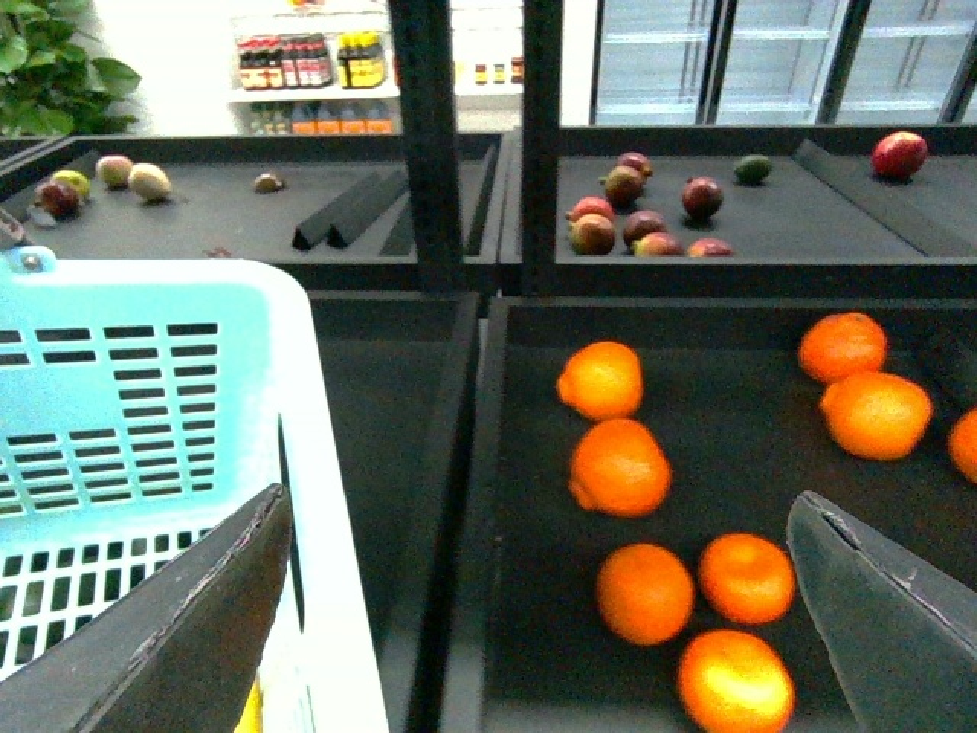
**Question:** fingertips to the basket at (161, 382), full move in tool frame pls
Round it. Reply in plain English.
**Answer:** Using the gripper's own axes, the move from the fingertips to the basket at (161, 382) is 19 centimetres left, 10 centimetres down and 21 centimetres forward.

